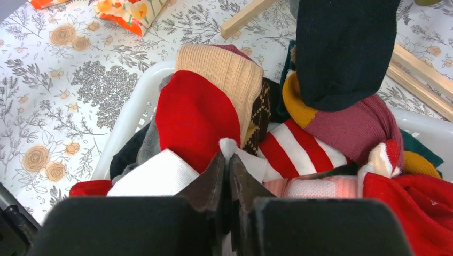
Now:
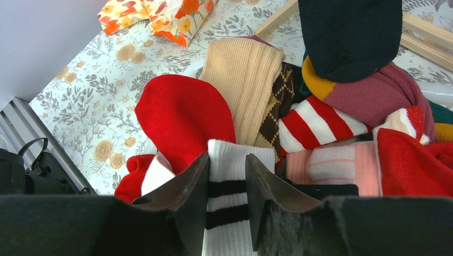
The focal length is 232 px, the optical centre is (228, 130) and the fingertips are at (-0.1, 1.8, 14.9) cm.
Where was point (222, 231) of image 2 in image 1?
out of view
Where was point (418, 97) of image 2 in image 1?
[393, 129]
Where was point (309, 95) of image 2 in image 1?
[287, 118]
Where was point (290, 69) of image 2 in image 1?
[267, 86]
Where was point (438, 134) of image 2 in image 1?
[405, 162]
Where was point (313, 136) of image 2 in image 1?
[292, 166]
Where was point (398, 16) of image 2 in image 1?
[390, 49]
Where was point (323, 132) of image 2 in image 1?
[303, 163]
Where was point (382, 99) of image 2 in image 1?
[362, 129]
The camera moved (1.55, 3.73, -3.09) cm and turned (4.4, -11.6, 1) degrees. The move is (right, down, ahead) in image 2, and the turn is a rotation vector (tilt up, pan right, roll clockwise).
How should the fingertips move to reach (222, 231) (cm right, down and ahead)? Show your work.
Match in image 1: out of view, so can't triangulate
Depth: about 13.5 cm
Right of the camera = (x - centre x) * depth / focal length = (222 - 228) * 13.5 / 232 = -0.3 cm
Down from the camera = (y - centre y) * depth / focal length = (231 - 130) * 13.5 / 232 = 5.9 cm
Offset = (right, down, depth) - fingertips = (-0.3, 5.9, 13.5) - (-0.1, 1.8, 14.9) = (-0.2, 4.1, -1.4) cm
Would closing now pinch that exact spot? maybe
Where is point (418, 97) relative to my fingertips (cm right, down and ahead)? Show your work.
Match in image 1: (393, 129)
Lens distortion: small
Corrected for the turn = (393, 129) rotated by (-4.4, 11.6, -1) degrees = (478, 145)
Disparity in x = 478 - 418 = 60 px
Pixels from centre = 478 - 228 = 250 px
Depth = (focal length * move right - pixels from centre * move ahead) / disparity = (232 * 1.55 - 250 * (-3.09)) / 60 = (359.6 - (-772.5)) / 60 = 1132.1 / 60 = 18.9 cm
Right of the camera: about 15.7 cm
Down from the camera: about -2.7 cm
Offset = (right, down, depth) - fingertips = (15.7, -2.7, 18.9) - (-0.1, 1.8, 14.9) = (15.8, -4.5, 4.0) cm
Would closing now pinch that exact spot? no
